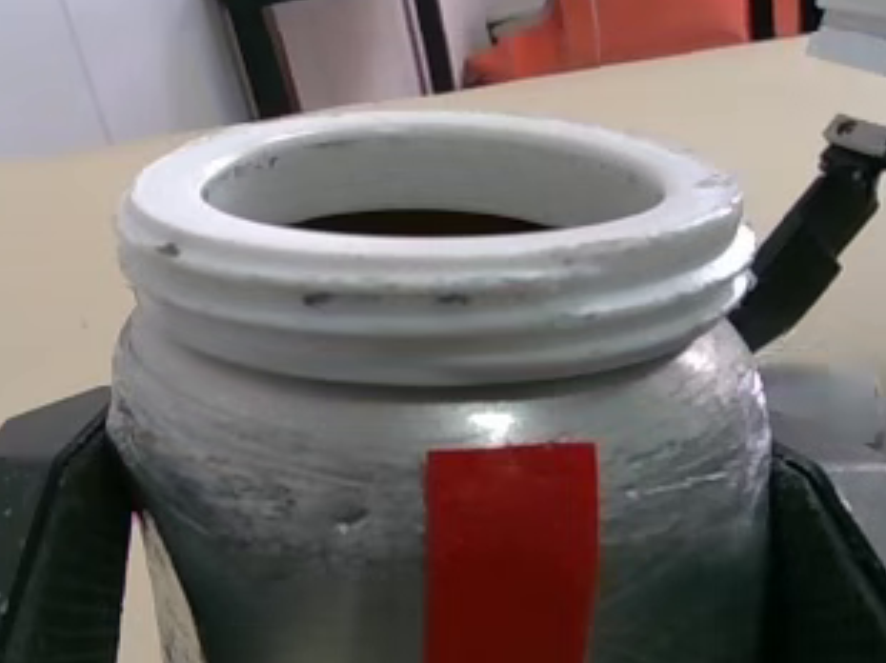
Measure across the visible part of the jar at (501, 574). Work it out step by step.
Real size ≈ 4.2 cm
Edge pixels: (152, 574), (761, 574)
Size in pixels = 761 - 152 = 609 px
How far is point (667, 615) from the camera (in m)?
0.07
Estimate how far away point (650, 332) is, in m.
0.07
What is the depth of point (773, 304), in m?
0.34
